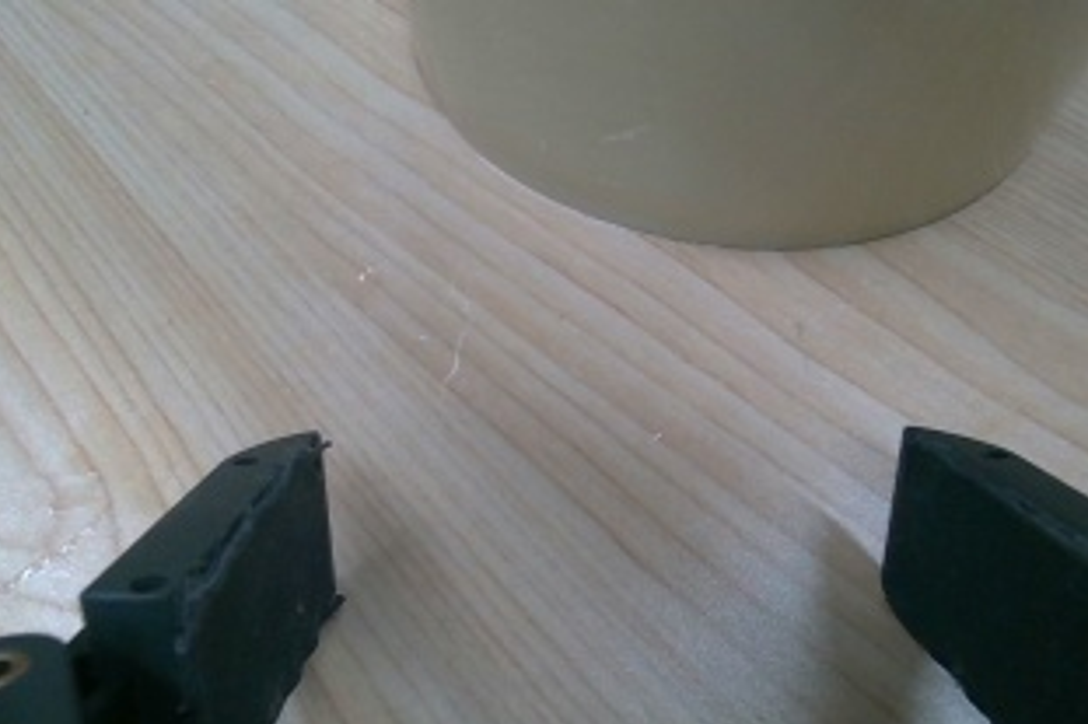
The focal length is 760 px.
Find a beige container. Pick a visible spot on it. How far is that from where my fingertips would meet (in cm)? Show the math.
Where the fingertips would meet: pixel (604, 463), depth ~ 11.2 cm
Beige container: pixel (760, 124), depth ~ 11.1 cm
Ahead = object depth - fingertip depth = 11.1 - 11.2 = -0.1 cm
Right of the fingertips ~ 2.3 cm
Down from the fingertips ~ -5.0 cm
Total distance = sqrt(ahead**2 + right**2 + down**2) = sqrt((-0.1)**2 + 2.3**2 + (-5.0)**2) = 5.5 cm
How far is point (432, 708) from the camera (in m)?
0.095
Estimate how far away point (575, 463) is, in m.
0.113
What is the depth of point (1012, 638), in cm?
6.8
